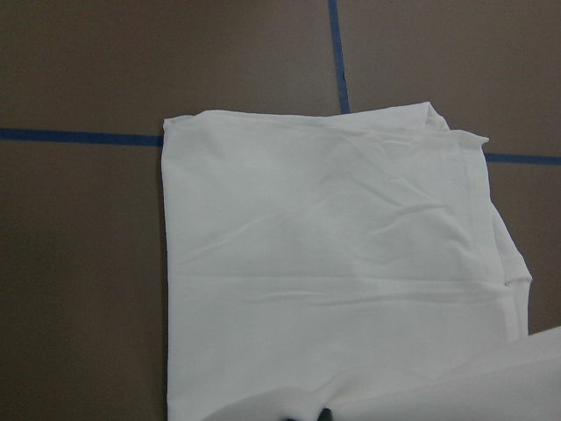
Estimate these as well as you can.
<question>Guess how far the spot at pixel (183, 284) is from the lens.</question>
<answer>341 millimeters, roughly.</answer>
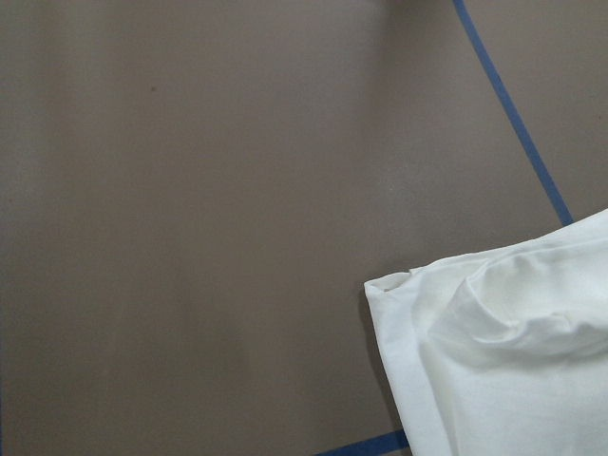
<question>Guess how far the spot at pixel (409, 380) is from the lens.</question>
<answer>275 millimeters, roughly.</answer>
